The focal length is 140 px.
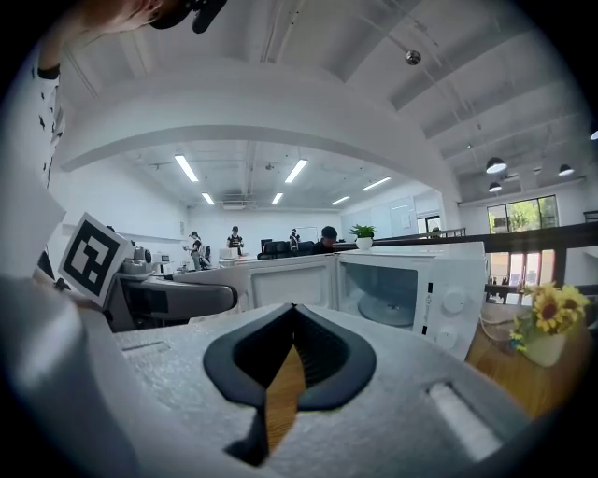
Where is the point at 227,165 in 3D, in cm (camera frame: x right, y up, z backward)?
(-190.8, 196.6, -342.5)

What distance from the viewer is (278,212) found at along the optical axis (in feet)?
18.073

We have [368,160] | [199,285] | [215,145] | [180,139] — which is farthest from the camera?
[215,145]

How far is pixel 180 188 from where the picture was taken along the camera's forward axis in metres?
3.908

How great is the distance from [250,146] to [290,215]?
3039 mm

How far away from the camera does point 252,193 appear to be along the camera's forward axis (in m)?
5.260

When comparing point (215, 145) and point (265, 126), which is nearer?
point (265, 126)

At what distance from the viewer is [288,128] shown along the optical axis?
1.201m

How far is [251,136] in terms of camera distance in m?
1.224

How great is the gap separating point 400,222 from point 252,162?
15.976ft

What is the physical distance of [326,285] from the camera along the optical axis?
50.2cm

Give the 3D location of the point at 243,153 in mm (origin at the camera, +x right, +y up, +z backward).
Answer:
(-1318, 2057, -3067)

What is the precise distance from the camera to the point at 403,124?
199.9 centimetres

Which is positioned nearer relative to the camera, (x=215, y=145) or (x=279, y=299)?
(x=279, y=299)

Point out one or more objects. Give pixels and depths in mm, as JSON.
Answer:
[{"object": "white microwave", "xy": [411, 285], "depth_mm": 456}]

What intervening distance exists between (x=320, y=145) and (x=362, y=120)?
0.895 metres

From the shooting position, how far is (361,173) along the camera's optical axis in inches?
169.36

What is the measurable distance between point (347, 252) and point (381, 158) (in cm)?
197.2
